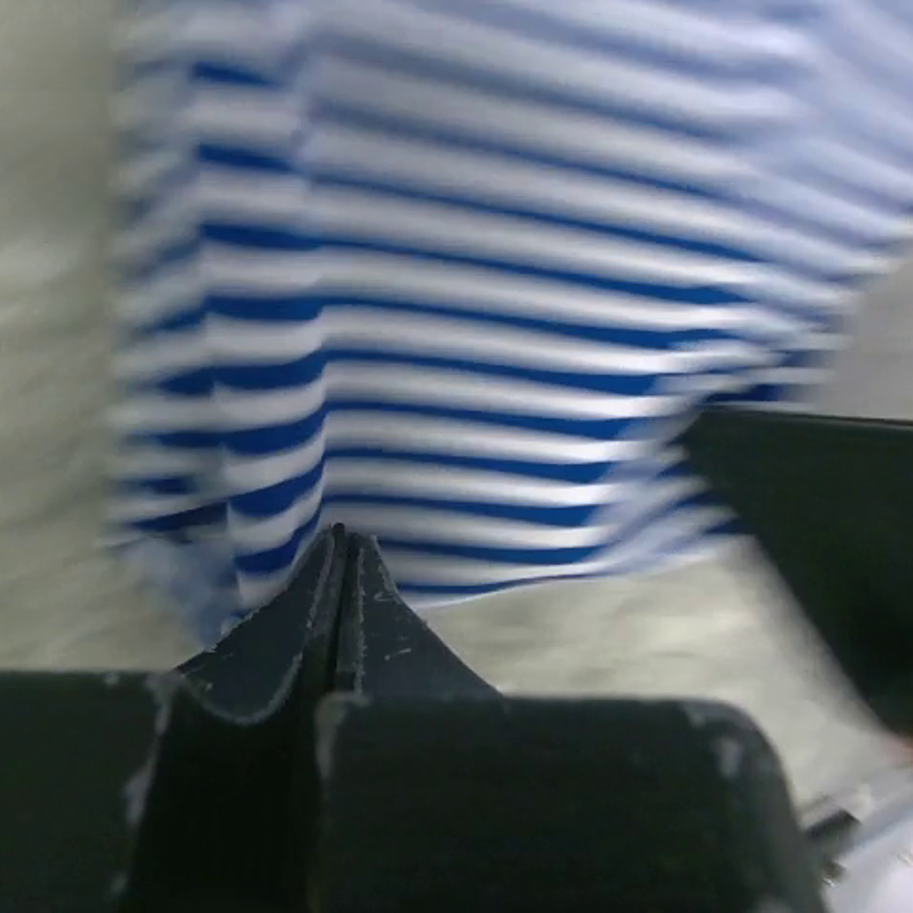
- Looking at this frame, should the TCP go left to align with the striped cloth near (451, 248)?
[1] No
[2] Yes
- 1
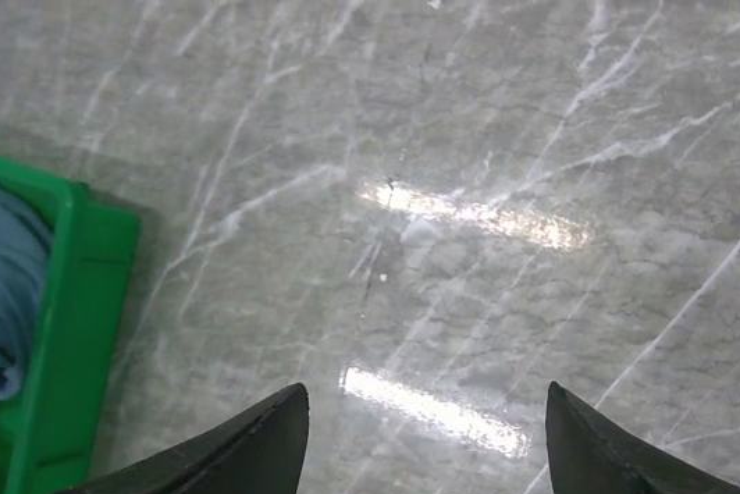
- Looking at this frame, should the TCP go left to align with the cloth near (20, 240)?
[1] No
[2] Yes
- 2
